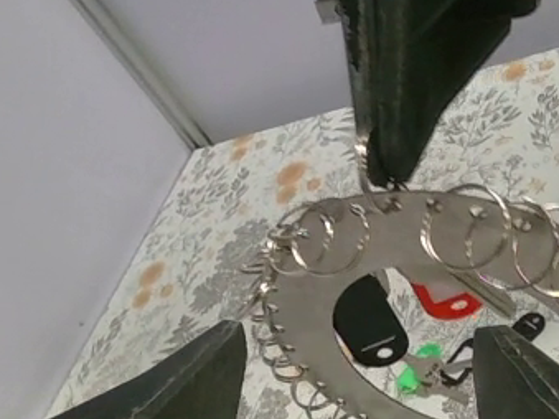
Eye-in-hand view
depth reading for the surface at (112,215) ... 92.4 cm
distance the surface at (89,50) to the surface at (213,310) ... 44.2 cm
the surface at (457,63) depth (from camera) ... 19.0 cm
z offset the surface at (89,50) from the surface at (213,310) ... 22.6 cm
camera range to the surface at (353,51) ... 16.8 cm
closer: the surface at (393,175) or the surface at (365,319) ... the surface at (393,175)
the surface at (393,175)–the surface at (365,319) distance ... 5.8 cm
